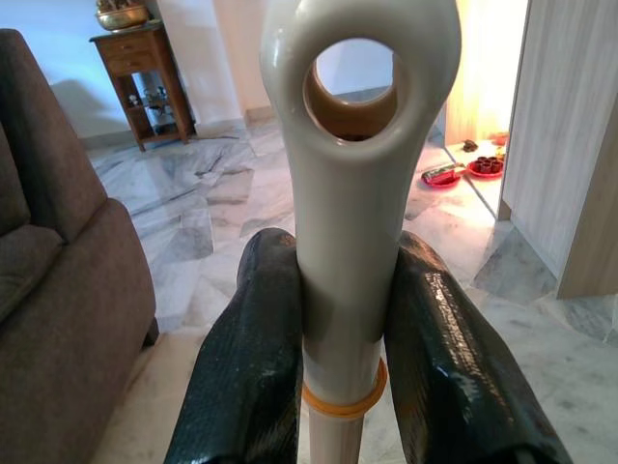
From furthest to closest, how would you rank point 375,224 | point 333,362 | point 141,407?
point 141,407, point 333,362, point 375,224

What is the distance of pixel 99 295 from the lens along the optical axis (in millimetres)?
791

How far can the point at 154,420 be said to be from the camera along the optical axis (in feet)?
2.856

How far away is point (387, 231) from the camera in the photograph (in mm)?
73

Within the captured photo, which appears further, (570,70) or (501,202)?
(501,202)

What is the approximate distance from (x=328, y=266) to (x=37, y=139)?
91.5cm

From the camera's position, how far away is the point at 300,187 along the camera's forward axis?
0.224 ft

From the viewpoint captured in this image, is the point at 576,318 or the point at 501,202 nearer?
the point at 576,318

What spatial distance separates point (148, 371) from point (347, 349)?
104.2 cm

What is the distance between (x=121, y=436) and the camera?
0.853 m

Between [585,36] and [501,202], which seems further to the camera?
[501,202]

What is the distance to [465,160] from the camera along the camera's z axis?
5.211 ft

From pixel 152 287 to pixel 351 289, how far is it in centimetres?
102.6

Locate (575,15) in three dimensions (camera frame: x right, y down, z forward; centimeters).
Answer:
(52.1, -42.5, 79.4)

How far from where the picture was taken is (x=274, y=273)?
0.076 meters

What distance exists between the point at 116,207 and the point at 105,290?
0.622 feet

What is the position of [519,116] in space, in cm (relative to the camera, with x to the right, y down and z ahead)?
(55.2, -30.2, 105.9)

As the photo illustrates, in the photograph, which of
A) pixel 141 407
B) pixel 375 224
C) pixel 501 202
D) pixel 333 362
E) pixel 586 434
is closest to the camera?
pixel 375 224

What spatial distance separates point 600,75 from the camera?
739 mm

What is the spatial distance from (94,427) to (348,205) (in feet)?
2.910

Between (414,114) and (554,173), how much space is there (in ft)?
3.377

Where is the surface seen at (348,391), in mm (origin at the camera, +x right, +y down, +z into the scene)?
(9, 42, 101)

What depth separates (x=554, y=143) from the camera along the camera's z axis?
0.910 meters
